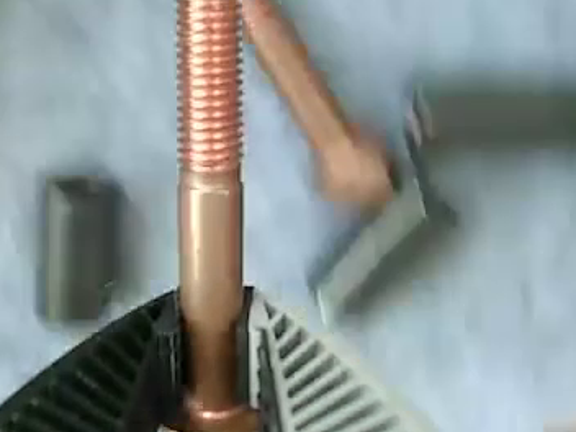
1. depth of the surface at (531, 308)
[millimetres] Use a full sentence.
The distance between the lens and the surface at (531, 308) is 181 millimetres.
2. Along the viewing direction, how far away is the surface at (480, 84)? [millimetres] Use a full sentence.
The range from the camera to the surface at (480, 84) is 157 millimetres.
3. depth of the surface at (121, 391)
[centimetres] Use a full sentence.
The estimated depth of the surface at (121, 391) from the camera is 10.2 centimetres.
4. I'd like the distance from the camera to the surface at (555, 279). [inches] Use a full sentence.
From where the picture was taken, the surface at (555, 279) is about 7.0 inches away.
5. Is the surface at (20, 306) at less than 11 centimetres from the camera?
No
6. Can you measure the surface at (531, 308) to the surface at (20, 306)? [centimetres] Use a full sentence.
Between the surface at (531, 308) and the surface at (20, 306), the distance is 12.4 centimetres.
